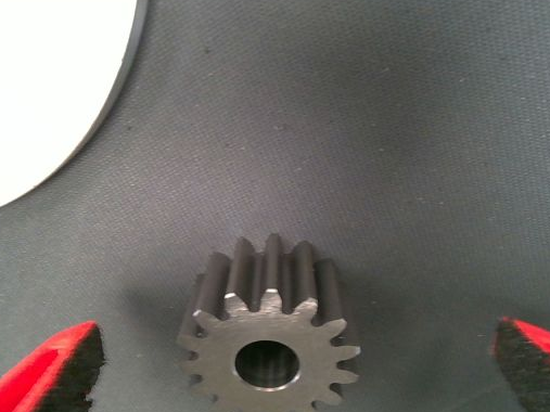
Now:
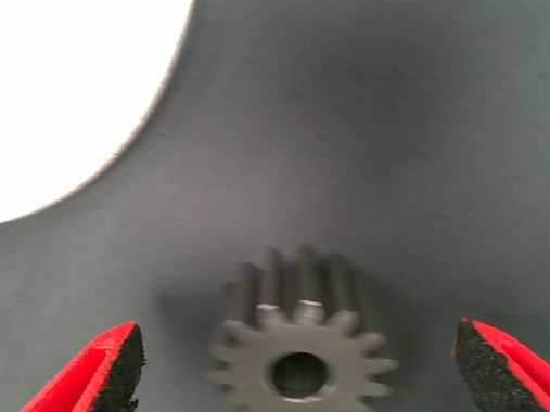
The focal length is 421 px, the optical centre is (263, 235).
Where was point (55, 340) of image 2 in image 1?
[34, 335]
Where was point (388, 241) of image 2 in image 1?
[359, 229]
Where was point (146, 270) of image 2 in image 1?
[119, 263]
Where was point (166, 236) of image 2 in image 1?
[136, 229]
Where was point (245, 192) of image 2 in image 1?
[212, 182]
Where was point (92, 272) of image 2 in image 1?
[66, 266]
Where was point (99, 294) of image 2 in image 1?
[73, 288]
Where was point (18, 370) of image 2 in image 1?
out of view
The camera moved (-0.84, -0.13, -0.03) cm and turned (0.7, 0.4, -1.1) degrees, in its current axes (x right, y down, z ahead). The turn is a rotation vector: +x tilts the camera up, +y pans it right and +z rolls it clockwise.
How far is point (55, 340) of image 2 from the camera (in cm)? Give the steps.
Match in image 1: (34, 335)
Lens distortion: small
Corrected for the turn = (34, 335) rotated by (-0.7, -0.4, 1.1) degrees = (28, 336)
Disparity in x = 28 − 55 = -27 px
Pixels from centre = 28 − 263 = -235 px
Depth = (focal length × move right − pixels from centre × move ahead) ÷ disparity = (421 × (-0.84) − (-235) × (-0.03)) ÷ (-27) = (-353.64 − 7.05) ÷ (-27) = -360.69 ÷ (-27) = 13.4 cm
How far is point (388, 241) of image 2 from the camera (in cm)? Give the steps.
Match in image 1: (359, 229)
Lens distortion: small
Corrected for the turn = (359, 229) rotated by (-0.7, -0.4, 1.1) degrees = (356, 236)
Disparity in x = 356 − 388 = -32 px
Pixels from centre = 356 − 263 = 93 px
Depth = (focal length × move right − pixels from centre × move ahead) ÷ disparity = (421 × (-0.84) − 93 × (-0.03)) ÷ (-32) = (-353.64 − (-2.79)) ÷ (-32) = -350.85 ÷ (-32) = 11.0 cm
